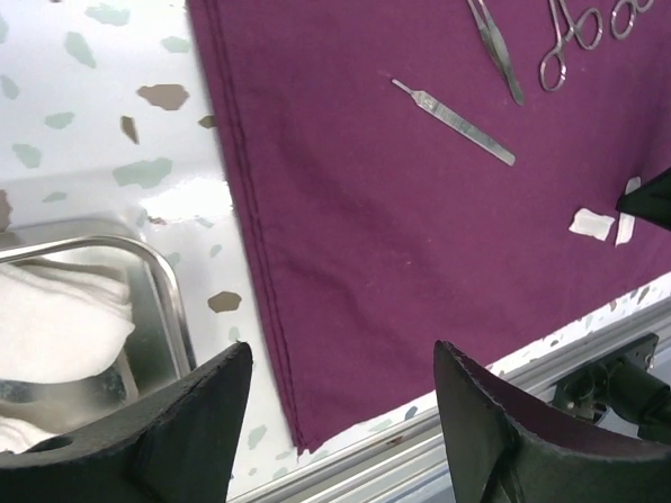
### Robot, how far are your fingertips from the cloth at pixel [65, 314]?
5.6 in

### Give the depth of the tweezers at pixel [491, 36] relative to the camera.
10.7 in

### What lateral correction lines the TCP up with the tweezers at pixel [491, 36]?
Right by 3.4 in

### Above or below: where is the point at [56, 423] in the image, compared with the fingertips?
Below

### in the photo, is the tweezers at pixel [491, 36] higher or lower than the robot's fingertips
Higher

